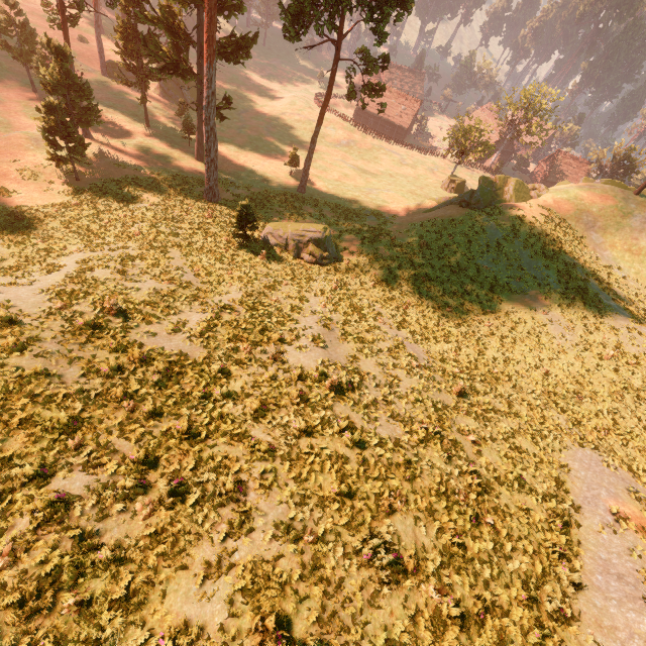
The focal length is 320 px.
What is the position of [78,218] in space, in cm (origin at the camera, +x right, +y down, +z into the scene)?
(-1756, -749, 2317)

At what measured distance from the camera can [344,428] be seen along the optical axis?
34.6 ft

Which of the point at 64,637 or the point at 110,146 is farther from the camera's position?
the point at 110,146

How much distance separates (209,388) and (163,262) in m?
11.4

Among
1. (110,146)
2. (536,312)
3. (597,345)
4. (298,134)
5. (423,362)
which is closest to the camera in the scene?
(423,362)

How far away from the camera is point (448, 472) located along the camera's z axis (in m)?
10.6

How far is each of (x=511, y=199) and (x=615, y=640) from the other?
33206 millimetres

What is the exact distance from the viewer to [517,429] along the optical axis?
14.8 meters

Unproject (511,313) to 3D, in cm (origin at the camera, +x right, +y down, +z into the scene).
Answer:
(1345, -69, 2308)

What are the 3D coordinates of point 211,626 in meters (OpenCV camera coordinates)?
(-2.02, 5.48, 5.84)

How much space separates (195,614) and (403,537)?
4879 mm

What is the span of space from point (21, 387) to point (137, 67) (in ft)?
148

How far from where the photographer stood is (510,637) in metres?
7.26

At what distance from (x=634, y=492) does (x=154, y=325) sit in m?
20.3

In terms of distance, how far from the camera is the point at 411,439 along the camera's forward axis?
444 inches

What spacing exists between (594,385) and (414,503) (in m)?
15.7

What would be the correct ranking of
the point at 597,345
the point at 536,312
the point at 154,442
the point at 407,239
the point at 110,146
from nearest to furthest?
the point at 154,442 < the point at 597,345 < the point at 536,312 < the point at 407,239 < the point at 110,146

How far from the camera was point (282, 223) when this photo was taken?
26312 mm

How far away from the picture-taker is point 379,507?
339 inches

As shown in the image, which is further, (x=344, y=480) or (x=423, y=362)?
(x=423, y=362)

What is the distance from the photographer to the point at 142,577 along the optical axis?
6195 millimetres

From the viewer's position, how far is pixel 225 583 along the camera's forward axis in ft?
20.8
